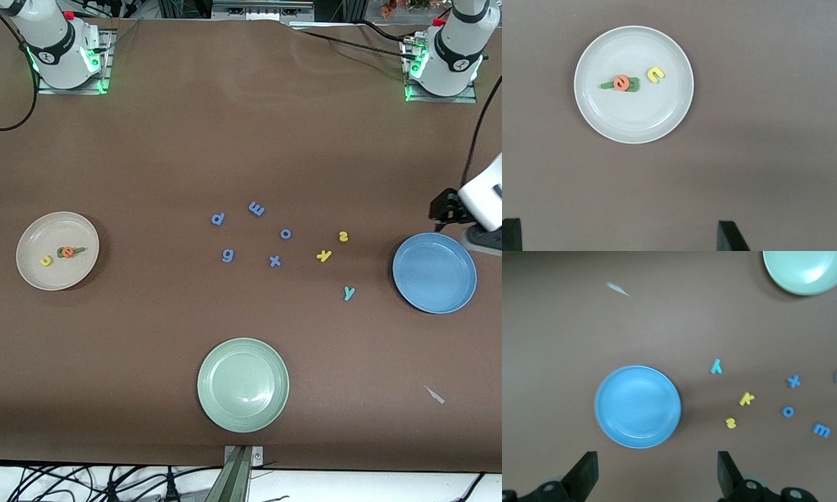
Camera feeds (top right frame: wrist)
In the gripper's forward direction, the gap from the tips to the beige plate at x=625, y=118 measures 0.422 meters.
